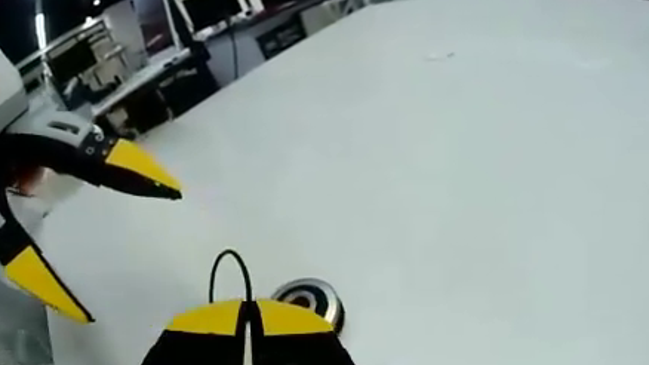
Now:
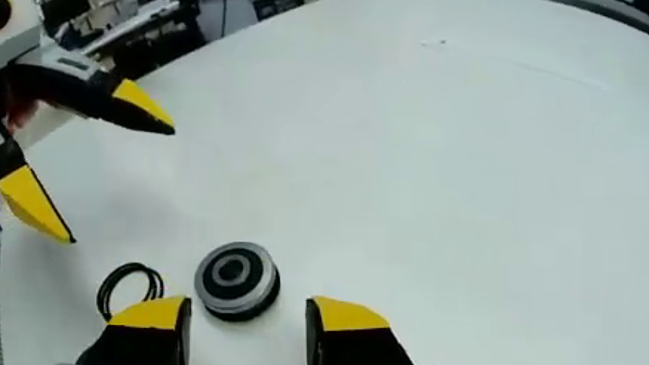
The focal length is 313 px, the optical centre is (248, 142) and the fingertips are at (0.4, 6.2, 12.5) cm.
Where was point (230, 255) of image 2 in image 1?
[295, 292]
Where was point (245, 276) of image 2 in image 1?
[313, 309]
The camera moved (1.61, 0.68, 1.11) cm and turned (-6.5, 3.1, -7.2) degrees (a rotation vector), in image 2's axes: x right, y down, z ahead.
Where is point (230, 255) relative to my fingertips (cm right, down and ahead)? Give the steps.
Same point in image 1: (295, 292)
Lens distortion: too large to triangulate
Estimated depth ≈ 15.5 cm
Right of the camera ≈ -1.0 cm
Down from the camera ≈ 5.9 cm
Offset = (right, down, depth) - fingertips = (-1.0, 5.9, 15.5) - (0.4, 6.2, 12.5) = (-1.4, -0.3, 3.0) cm
Would closing now pinch that exact spot? no
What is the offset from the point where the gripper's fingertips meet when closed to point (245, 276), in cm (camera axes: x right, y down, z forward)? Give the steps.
Same point in image 1: (313, 309)
Lens distortion: too large to triangulate
Estimated depth ≈ 14.2 cm
Right of the camera ≈ -0.2 cm
Down from the camera ≈ 6.5 cm
Offset = (right, down, depth) - fingertips = (-0.2, 6.5, 14.2) - (0.4, 6.2, 12.5) = (-0.6, 0.3, 1.7) cm
Would closing now pinch that exact spot? no
